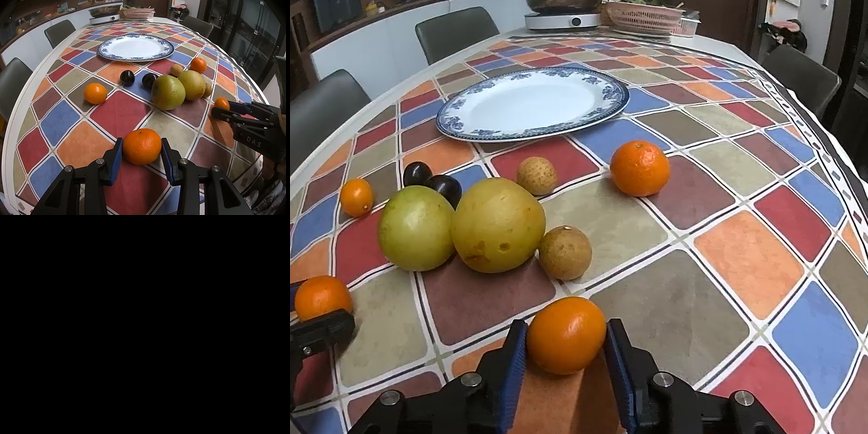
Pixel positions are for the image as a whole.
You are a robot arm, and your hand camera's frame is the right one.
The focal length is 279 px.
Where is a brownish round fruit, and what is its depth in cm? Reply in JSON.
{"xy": [565, 253], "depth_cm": 13.2}
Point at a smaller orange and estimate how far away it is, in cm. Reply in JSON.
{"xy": [567, 334], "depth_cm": 10.1}
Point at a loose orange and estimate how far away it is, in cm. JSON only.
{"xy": [640, 168], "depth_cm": 16.1}
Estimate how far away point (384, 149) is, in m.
0.260
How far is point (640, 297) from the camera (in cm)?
14.0
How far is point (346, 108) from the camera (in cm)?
57.9
